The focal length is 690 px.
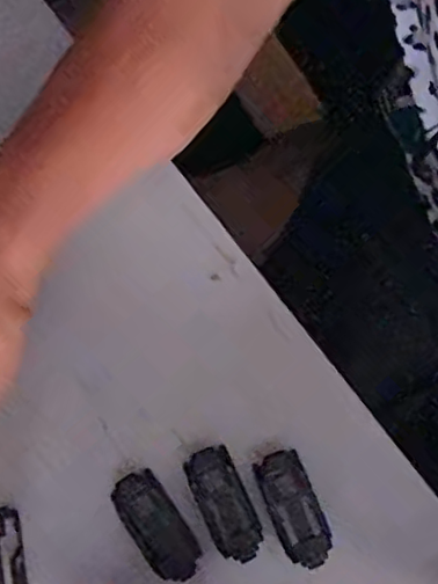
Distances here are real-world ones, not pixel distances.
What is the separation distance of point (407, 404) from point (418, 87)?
18.9 centimetres

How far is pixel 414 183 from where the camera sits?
0.432 metres

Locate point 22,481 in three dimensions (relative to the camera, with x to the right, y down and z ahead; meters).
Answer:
(-0.092, 0.089, 0.321)

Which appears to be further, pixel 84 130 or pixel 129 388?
pixel 129 388

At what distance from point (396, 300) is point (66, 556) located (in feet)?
0.810

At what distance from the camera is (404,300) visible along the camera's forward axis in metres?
0.435

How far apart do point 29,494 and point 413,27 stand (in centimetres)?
27.3

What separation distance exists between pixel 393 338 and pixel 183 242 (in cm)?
16.2

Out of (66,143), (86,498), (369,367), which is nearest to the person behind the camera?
(66,143)

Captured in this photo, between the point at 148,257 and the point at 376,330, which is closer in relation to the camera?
the point at 148,257

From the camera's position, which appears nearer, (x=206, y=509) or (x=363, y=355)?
(x=206, y=509)

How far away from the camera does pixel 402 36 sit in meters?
0.315

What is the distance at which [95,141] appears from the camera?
12.03 inches

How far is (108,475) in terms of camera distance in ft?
1.091

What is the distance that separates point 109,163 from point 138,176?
0.062 ft

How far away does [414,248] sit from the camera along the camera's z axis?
437 mm

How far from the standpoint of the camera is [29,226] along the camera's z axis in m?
0.283

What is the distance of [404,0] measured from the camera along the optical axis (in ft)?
0.989

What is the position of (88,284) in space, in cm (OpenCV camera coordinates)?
(-6.3, -0.3, 33.5)

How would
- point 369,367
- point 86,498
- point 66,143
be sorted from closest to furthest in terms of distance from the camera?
point 66,143, point 86,498, point 369,367

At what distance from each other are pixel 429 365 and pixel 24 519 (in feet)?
0.828

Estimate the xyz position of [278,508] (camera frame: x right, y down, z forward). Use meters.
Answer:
(0.026, 0.096, 0.304)

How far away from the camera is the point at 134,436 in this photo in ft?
1.110
